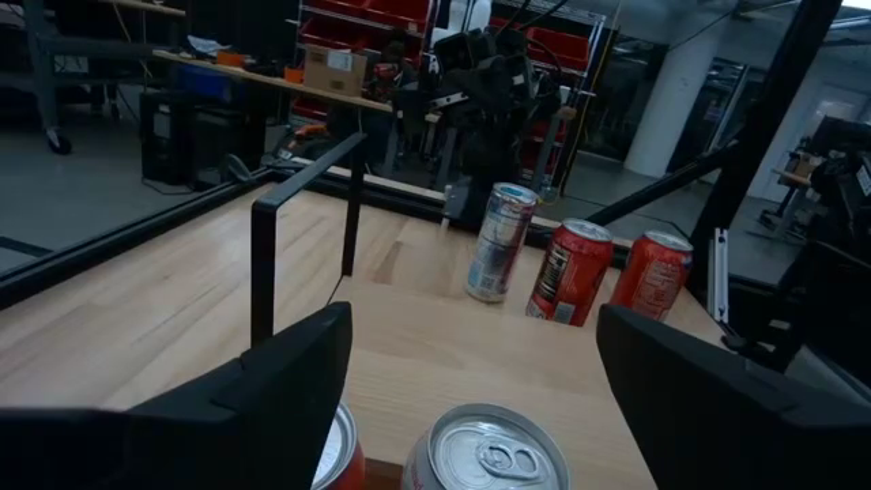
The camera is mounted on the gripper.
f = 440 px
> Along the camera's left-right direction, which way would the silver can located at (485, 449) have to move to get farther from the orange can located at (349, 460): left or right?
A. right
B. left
A
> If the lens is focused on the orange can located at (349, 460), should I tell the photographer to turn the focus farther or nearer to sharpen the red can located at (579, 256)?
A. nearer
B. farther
B
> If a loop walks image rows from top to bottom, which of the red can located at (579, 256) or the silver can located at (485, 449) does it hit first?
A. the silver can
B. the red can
B
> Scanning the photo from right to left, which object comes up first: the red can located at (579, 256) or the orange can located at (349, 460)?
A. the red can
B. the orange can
A
